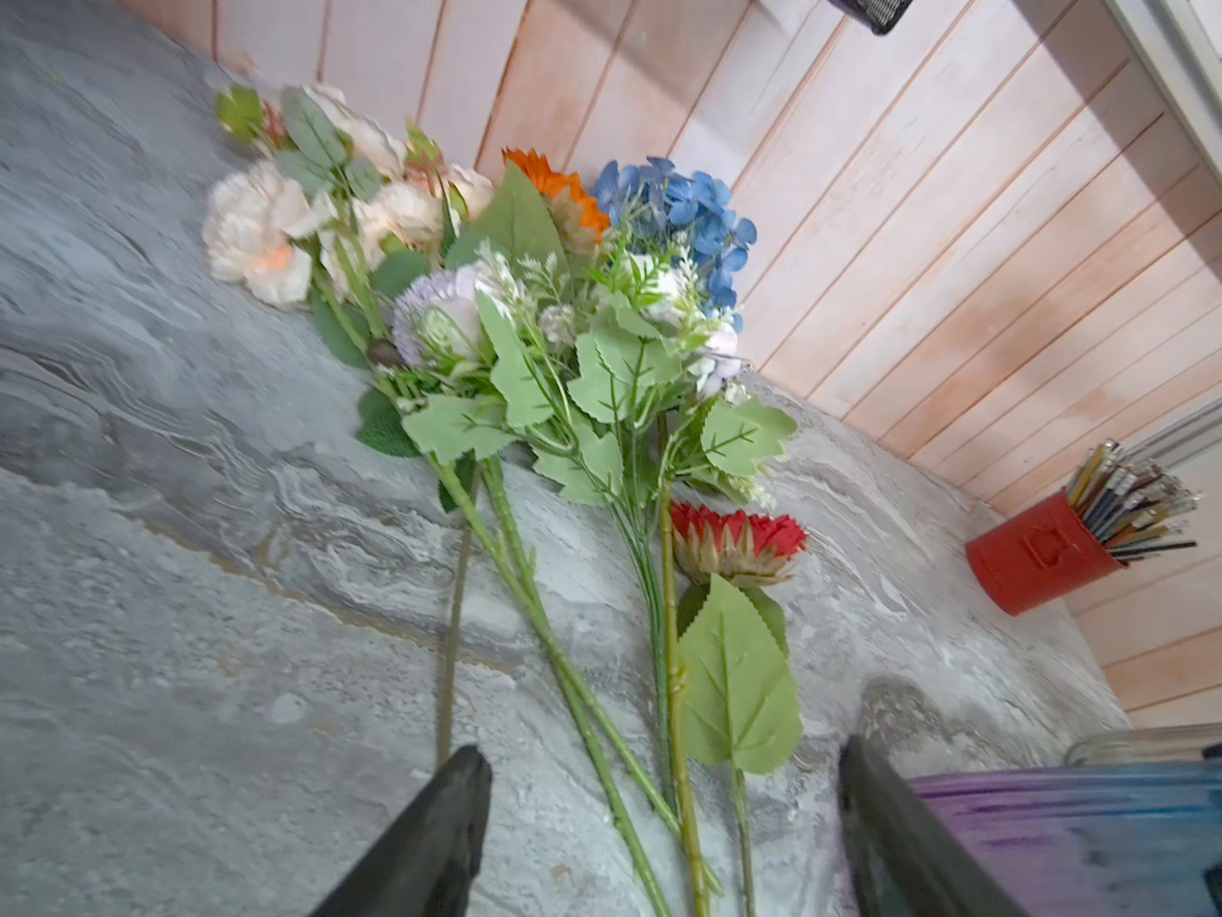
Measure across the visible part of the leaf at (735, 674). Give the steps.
Real span ≈ 5.6 cm
Opposite edges: (686, 678), (789, 671)
Span in pixels = sqrt((789 - 686)^2 + (678 - 671)^2) = 103 px
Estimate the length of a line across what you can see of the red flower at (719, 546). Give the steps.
Real span ≈ 7.1 cm
Opposite edges: (674, 541), (795, 555)
Span in pixels = sqrt((795 - 674)^2 + (555 - 541)^2) = 122 px
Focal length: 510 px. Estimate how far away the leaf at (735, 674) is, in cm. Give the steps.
Distance = focal length * real span / span in pixels = 510 * 5.6 / 103 = 27.7 cm
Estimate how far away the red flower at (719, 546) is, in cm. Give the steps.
Distance = focal length * real span / span in pixels = 510 * 7.1 / 122 = 29.7 cm
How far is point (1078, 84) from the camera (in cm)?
42.7
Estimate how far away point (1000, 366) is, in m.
0.626
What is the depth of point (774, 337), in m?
0.580
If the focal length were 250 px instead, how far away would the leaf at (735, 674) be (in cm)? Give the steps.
Distance = focal length * real span / span in pixels = 250 * 5.6 / 103 = 13.6 cm
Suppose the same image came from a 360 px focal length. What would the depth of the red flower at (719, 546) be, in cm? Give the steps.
Distance = focal length * real span / span in pixels = 360 * 7.1 / 122 = 21.0 cm
